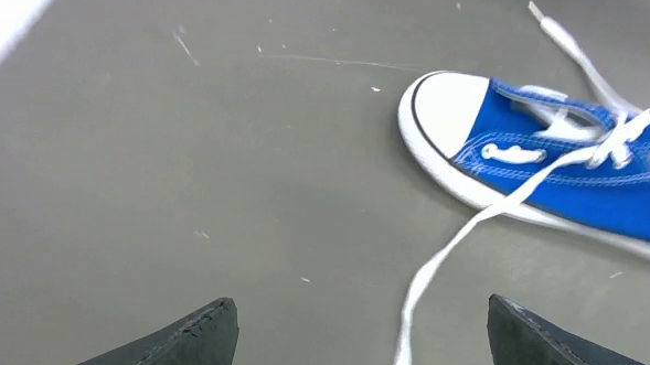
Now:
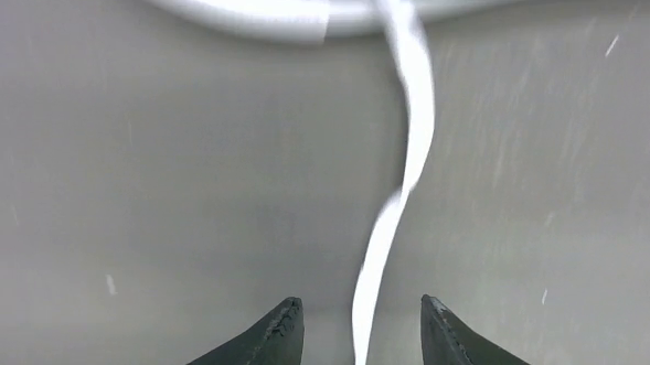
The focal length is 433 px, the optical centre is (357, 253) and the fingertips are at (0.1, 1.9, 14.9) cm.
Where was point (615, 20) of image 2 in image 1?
[617, 264]
